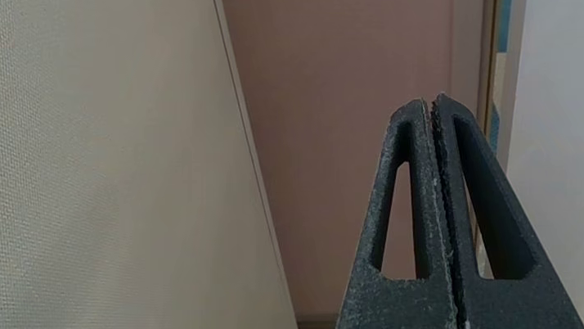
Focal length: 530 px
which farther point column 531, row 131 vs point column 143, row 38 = point column 531, row 131
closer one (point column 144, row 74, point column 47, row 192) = point column 47, row 192
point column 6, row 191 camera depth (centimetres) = 24.3
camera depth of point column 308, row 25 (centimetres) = 64.1
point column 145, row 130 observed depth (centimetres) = 37.5
